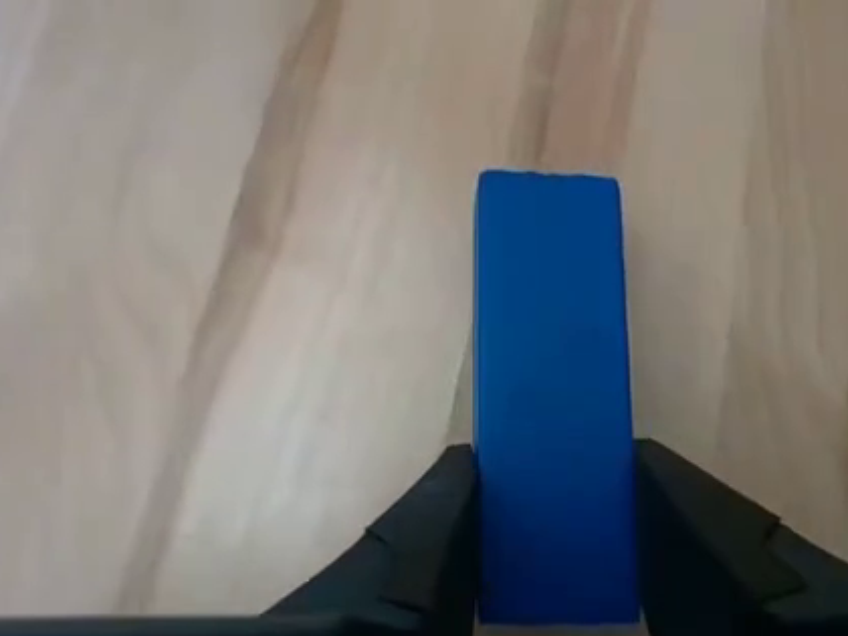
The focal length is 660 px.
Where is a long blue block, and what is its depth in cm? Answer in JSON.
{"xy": [554, 390], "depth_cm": 9.1}
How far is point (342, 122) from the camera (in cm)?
10.4
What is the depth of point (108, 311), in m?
0.100
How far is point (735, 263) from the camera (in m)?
0.101
